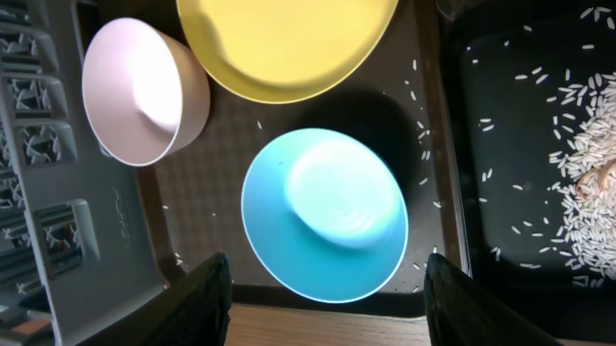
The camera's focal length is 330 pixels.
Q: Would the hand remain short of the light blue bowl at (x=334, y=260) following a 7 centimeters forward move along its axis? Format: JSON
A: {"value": true}
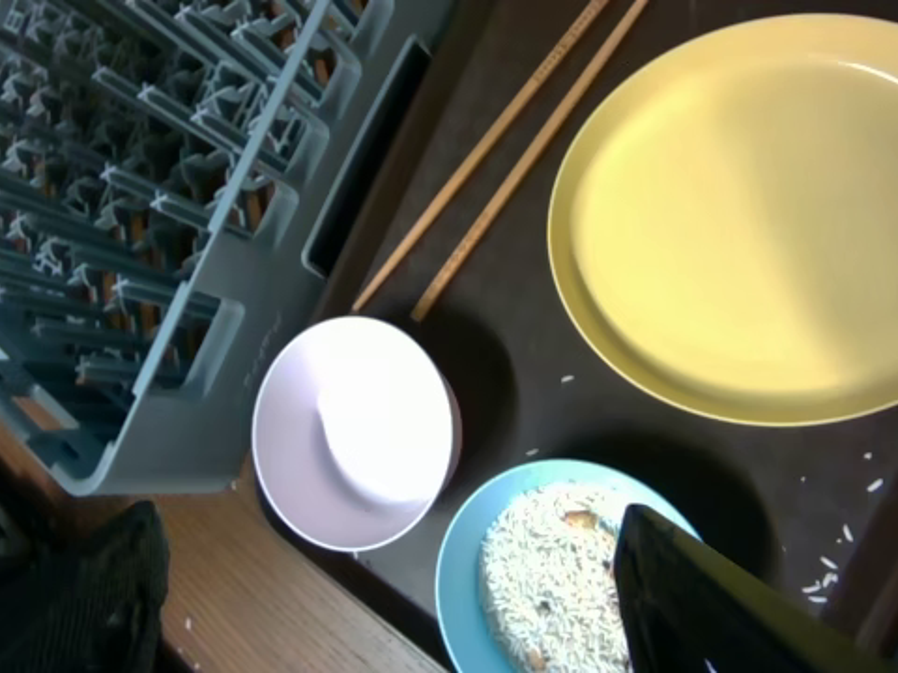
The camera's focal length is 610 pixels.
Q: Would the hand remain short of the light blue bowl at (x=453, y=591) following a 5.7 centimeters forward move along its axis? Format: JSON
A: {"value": true}
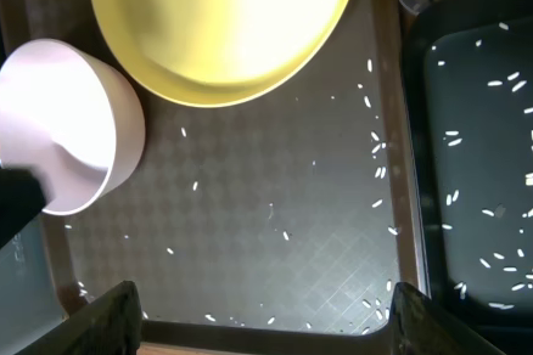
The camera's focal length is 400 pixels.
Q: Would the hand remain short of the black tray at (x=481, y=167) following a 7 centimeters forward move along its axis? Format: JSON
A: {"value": true}
